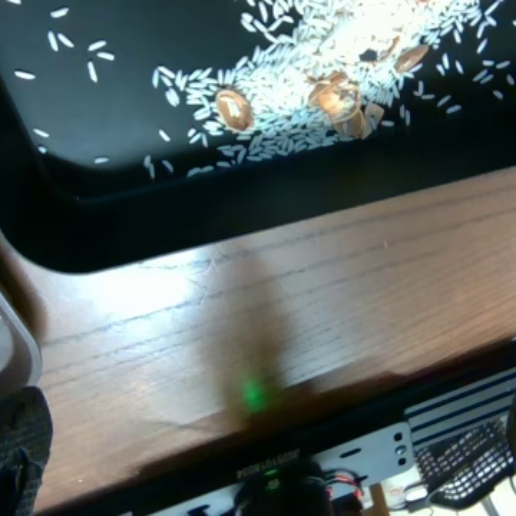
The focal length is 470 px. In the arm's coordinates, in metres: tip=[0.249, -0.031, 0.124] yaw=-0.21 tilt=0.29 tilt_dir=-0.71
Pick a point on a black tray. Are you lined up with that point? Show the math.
Black tray: at (88, 215)
Spot straight below the gripper: (193, 175)
Error right in the picture ≈ -0.047 m
Error up in the picture ≈ -0.012 m
Picture right, in the arm's axes = (cos(yaw), sin(yaw)) = (cos(-0.21), sin(-0.21)) = (0.978, -0.208)
Picture up, in the arm's axes = (-sin(yaw), cos(yaw)) = (0.208, 0.978)
Move = error right × picture right + error up × picture up = -0.047 × (0.978, -0.208) + (-0.012) × (0.208, 0.978) = (-0.048, -0.002) m
Goal = tip + move = (0.249, -0.031) + (-0.048, -0.002) = (0.201, -0.033) m
Length of the move = √((-0.048)² + (-0.002)²) = 0.048 m
Lined up (within 0.02 m)? 0.048 ≥ 0.02, so no
